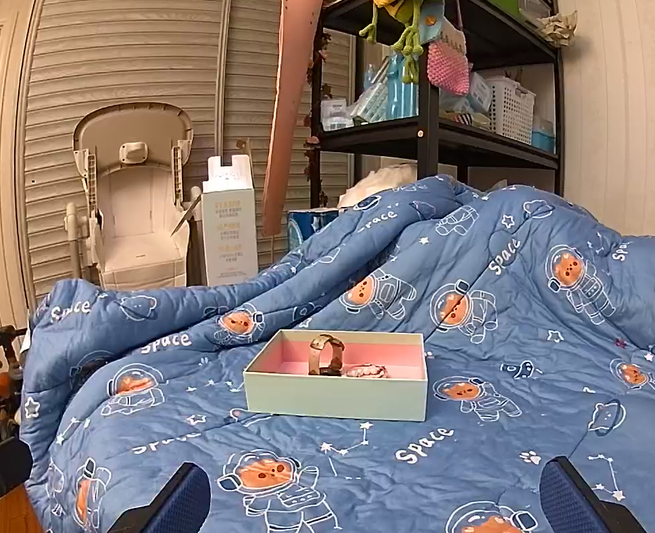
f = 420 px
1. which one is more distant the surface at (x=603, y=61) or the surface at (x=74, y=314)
surface at (x=603, y=61)
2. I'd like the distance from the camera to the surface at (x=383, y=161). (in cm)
225.1
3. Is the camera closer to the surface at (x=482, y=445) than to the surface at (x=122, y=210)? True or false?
true
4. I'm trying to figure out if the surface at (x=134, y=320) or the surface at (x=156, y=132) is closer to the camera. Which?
surface at (x=134, y=320)
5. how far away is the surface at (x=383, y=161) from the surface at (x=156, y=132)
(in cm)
124.3
